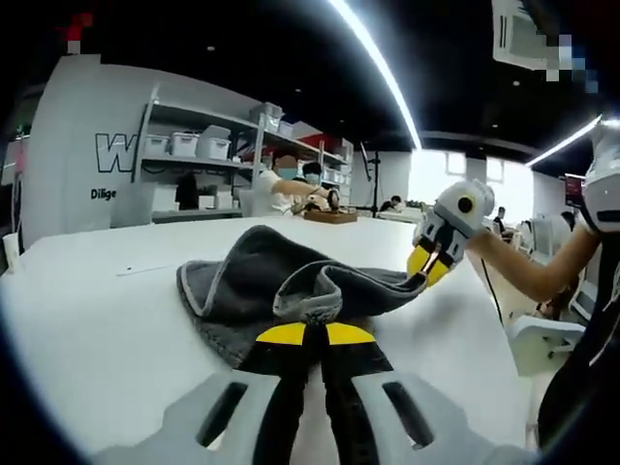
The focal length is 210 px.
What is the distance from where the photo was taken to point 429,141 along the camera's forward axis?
15.720 ft

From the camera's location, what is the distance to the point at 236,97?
2.608m

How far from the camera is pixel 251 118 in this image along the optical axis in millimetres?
2677

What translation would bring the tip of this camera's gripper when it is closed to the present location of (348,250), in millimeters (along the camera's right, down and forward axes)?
(107, 3, 484)

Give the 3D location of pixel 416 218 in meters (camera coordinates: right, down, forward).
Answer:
(1.541, -0.212, 2.804)

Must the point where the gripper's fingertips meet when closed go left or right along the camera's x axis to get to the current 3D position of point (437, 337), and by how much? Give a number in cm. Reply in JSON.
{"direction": "right", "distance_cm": 15.4}

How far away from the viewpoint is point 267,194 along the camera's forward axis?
1580mm

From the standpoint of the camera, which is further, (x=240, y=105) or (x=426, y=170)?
(x=426, y=170)

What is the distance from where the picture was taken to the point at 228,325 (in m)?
0.186

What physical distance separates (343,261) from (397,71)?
3298mm

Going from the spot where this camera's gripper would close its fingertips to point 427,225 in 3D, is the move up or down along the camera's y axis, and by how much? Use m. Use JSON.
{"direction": "up", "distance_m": 0.061}

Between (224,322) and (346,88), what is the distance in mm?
3745

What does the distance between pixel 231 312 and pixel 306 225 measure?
3.005 feet

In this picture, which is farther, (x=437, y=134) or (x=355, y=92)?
(x=437, y=134)

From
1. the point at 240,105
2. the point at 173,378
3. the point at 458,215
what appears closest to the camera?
the point at 173,378

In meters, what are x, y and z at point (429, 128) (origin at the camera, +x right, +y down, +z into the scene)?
(2.862, -2.562, 3.982)

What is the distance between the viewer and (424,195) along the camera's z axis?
5.132 m

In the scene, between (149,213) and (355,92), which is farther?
(355,92)

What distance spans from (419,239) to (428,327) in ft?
0.386

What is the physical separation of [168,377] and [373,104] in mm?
4308

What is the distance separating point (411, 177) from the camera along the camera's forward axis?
530.8cm

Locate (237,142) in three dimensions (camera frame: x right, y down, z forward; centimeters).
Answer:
(-117.2, -139.3, 282.5)

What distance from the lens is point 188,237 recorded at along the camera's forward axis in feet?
1.950

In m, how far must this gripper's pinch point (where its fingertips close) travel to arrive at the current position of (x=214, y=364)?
0.109

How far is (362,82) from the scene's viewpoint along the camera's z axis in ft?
8.529

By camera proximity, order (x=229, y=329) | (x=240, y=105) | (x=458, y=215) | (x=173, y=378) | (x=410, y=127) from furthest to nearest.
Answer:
(x=410, y=127) > (x=240, y=105) > (x=458, y=215) > (x=229, y=329) > (x=173, y=378)

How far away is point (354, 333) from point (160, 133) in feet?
9.285
